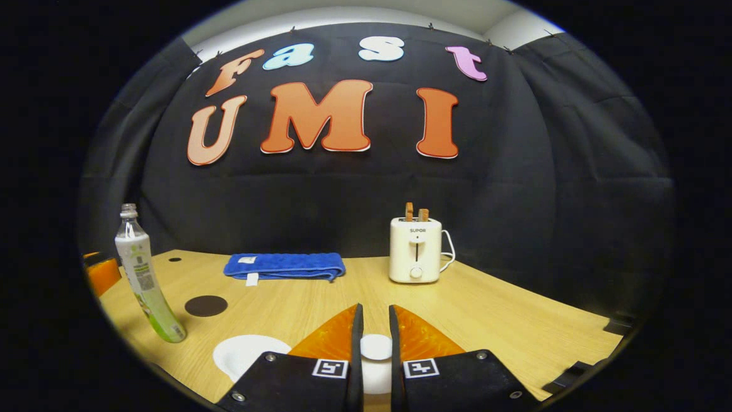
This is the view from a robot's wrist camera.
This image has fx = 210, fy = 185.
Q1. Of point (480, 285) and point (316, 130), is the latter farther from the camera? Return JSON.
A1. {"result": true}

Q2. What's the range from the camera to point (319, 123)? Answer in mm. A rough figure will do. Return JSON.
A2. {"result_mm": 651}

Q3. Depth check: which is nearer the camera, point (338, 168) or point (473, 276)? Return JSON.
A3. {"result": "point (473, 276)"}

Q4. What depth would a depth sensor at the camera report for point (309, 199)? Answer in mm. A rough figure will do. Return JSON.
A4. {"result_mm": 662}

